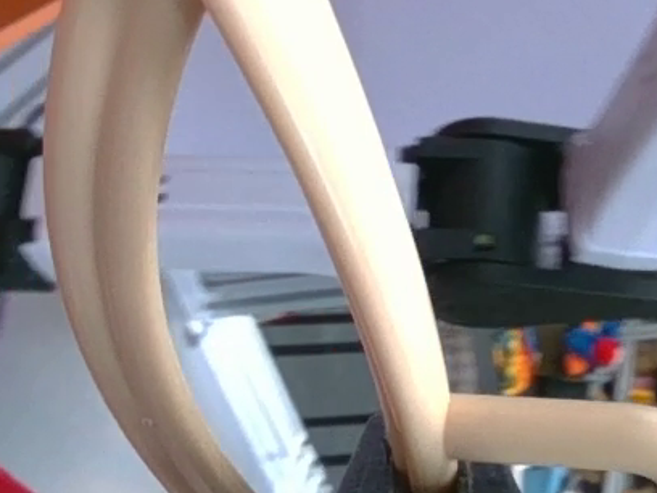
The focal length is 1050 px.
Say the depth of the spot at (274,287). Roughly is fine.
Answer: It's about 95 cm away.
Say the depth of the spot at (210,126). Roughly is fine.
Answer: It's about 88 cm away.
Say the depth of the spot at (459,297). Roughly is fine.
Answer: It's about 51 cm away.
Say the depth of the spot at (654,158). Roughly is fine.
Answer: It's about 42 cm away.
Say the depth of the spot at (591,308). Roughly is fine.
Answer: It's about 51 cm away.
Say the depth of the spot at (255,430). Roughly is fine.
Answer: It's about 102 cm away.
